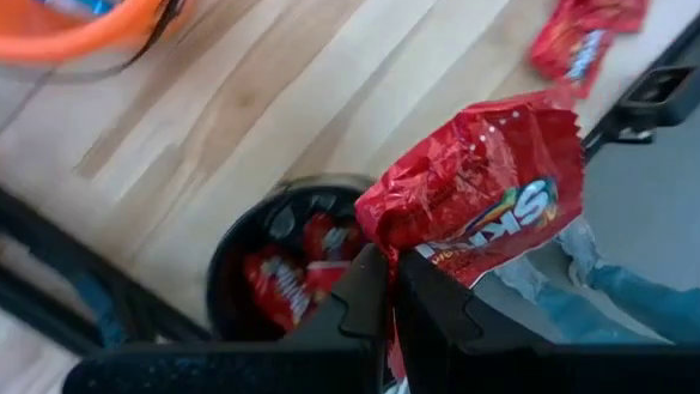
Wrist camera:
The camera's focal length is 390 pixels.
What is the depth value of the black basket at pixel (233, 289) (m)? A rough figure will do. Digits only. 0.26
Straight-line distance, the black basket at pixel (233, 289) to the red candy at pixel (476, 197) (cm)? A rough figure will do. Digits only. 21
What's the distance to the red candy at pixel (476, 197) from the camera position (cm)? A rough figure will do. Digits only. 10
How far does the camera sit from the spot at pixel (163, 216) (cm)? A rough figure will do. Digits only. 33
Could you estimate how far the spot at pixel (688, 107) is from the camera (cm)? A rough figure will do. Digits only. 31
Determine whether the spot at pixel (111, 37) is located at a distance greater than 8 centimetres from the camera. Yes.
